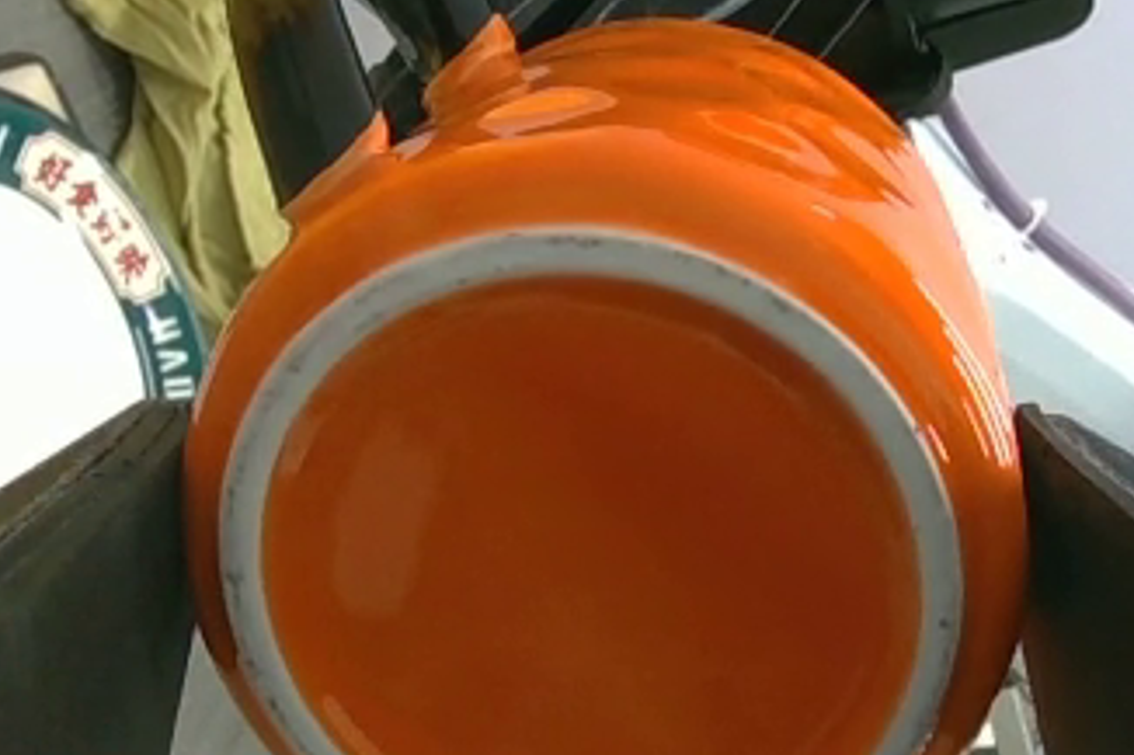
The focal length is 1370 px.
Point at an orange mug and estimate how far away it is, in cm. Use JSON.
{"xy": [607, 509], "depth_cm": 12.5}
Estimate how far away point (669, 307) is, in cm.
11.8
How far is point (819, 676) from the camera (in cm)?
12.7
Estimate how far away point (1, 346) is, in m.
0.48
